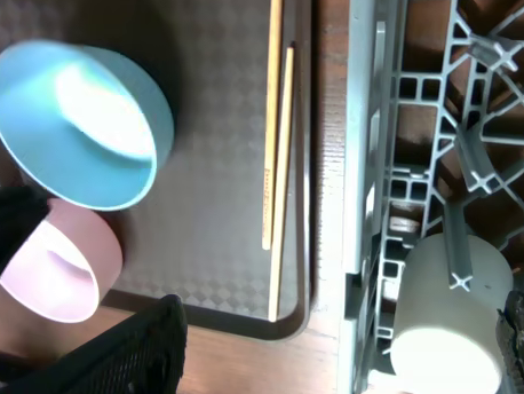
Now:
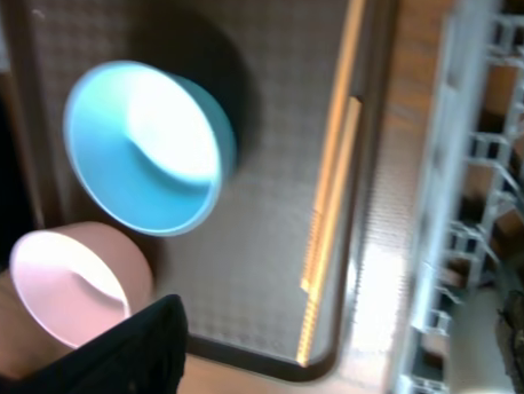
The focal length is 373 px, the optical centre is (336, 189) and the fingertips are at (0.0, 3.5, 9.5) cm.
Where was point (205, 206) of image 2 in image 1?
[151, 179]
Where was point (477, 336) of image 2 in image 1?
[423, 280]
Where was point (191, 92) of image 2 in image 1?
[107, 65]
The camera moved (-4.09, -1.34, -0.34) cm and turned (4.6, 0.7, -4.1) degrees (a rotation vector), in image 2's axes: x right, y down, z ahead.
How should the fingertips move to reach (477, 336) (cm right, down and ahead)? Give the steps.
Match in image 1: (423, 280)
Lens distortion: small
Corrected for the turn = (423, 280) rotated by (-4.6, -0.7, 4.1) degrees = (412, 318)
Parallax in x = 412 - 477 = -65 px
Pixels from centre = 412 - 336 = 76 px
Depth = (focal length * move right - pixels from centre * move ahead) / parallax = (373 * (-4.09) - 76 * (-0.34)) / (-65) = (-1525.57 - (-25.84)) / (-65) = -1499.73 / (-65) = 23.1 cm
Right of the camera = (x - centre x) * depth / focal length = (477 - 336) * 23.1 / 373 = 8.7 cm
Down from the camera = (y - centre y) * depth / focal length = (336 - 189) * 23.1 / 373 = 9.1 cm
Offset = (right, down, depth) - fingertips = (8.7, 9.1, 23.1) - (0.0, 3.5, 9.5) = (8.7, 5.6, 13.6) cm
Between the fingers? no
